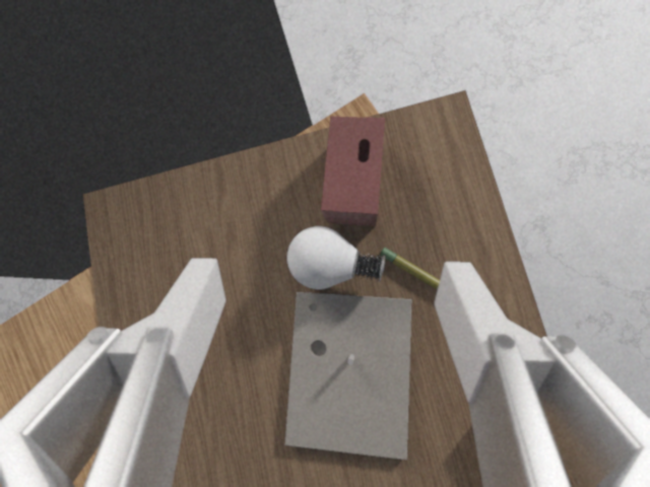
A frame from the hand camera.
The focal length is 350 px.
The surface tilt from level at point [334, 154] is 0°.
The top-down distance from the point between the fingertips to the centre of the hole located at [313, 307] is 4.1cm.
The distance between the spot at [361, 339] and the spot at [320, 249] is 9.8cm.
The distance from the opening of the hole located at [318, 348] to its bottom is 0.8cm.
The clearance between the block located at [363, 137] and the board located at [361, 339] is 7.0cm.
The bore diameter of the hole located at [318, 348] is 1.6cm.
